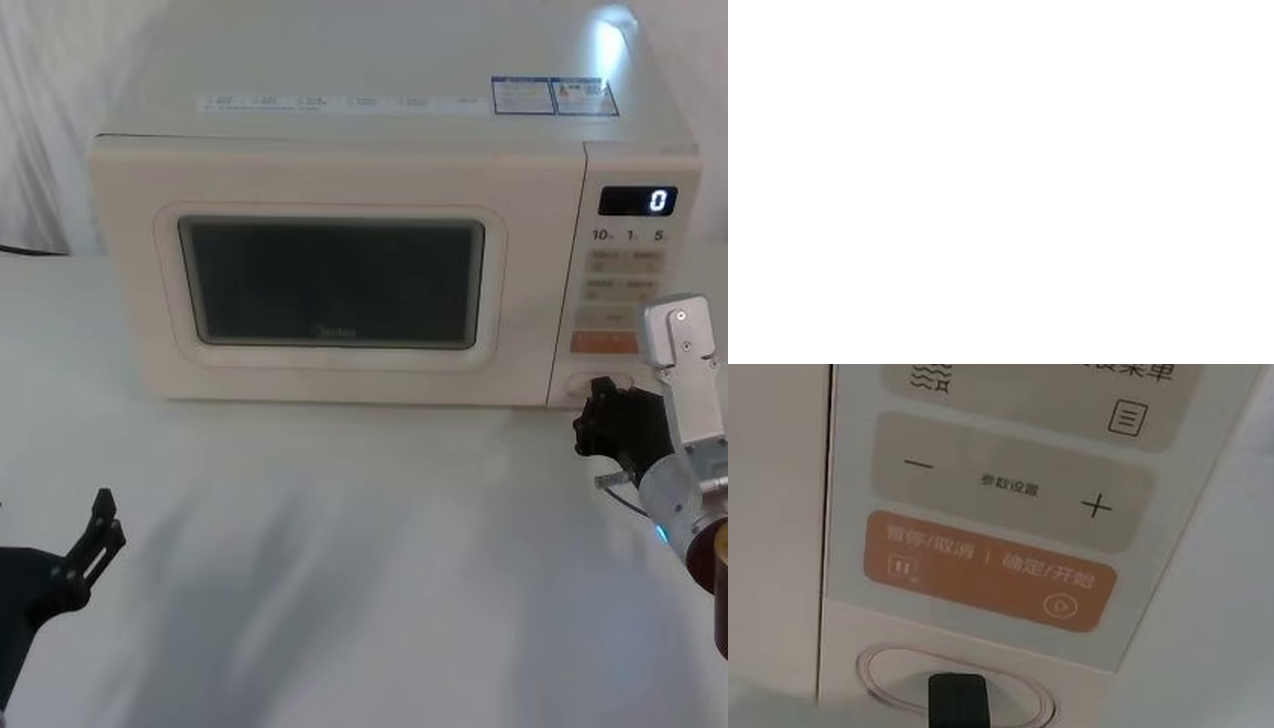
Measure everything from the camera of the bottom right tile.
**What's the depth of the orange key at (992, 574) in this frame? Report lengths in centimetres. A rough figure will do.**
14 centimetres

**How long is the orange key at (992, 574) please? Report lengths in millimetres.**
58 millimetres

